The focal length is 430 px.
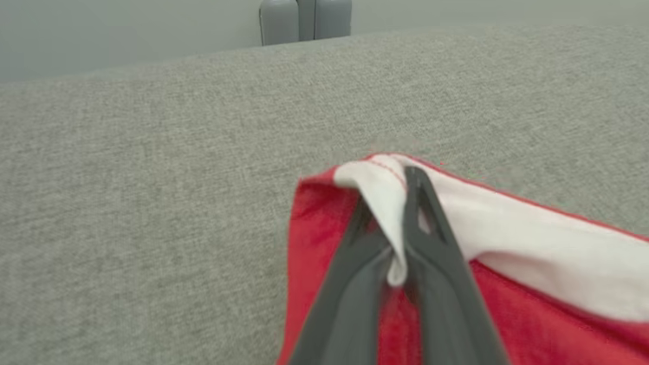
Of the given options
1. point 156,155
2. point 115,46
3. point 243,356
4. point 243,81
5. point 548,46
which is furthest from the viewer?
point 115,46

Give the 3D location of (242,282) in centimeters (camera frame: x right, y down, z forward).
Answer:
(-2.1, 2.6, 11.8)

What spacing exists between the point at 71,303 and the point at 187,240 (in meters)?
0.030

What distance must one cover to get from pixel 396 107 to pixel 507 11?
492 mm

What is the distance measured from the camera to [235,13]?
0.453 meters

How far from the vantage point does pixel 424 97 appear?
17.5 cm

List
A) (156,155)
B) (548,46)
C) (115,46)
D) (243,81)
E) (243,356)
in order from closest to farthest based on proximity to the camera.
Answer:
(243,356)
(156,155)
(243,81)
(548,46)
(115,46)

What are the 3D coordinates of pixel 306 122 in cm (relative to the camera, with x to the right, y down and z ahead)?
(-0.6, -2.3, 16.2)

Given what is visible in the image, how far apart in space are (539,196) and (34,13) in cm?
45.0

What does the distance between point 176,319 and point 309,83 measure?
0.107 m

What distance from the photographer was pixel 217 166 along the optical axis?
0.146 m

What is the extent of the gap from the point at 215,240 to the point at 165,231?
1.5 centimetres

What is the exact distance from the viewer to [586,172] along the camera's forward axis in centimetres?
14.6

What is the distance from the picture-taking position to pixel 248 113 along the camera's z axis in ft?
0.545

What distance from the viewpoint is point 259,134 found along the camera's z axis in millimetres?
158

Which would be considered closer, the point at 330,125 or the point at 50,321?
the point at 50,321

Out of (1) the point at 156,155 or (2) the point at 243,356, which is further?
(1) the point at 156,155

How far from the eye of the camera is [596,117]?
0.555 feet

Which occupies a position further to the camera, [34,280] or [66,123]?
[66,123]

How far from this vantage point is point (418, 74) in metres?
0.187

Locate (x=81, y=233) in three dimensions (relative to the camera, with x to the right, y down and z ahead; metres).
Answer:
(-0.067, 0.014, 0.128)

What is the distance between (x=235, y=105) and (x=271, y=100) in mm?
14

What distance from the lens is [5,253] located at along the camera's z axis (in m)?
0.124
